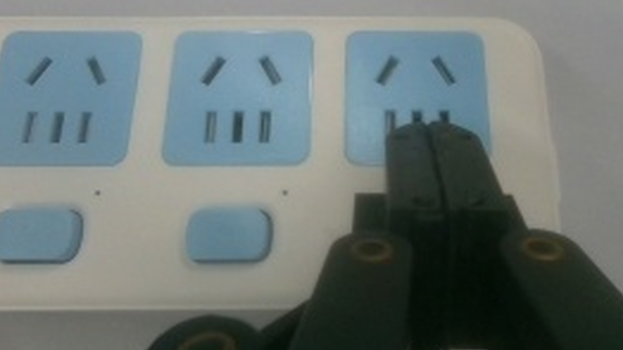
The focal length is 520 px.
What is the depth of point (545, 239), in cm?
7.5
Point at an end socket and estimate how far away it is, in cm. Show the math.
Position in the image: (419, 89)
Endpoints: (345, 98), (486, 98)
Size in the image = 486 - 345 = 141 px
Real size ≈ 3.4 cm
Depth = focal length * real size / size in the image = 520 * 3.4 / 141 = 12.5 cm
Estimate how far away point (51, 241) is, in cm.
11.1
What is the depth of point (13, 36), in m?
0.127
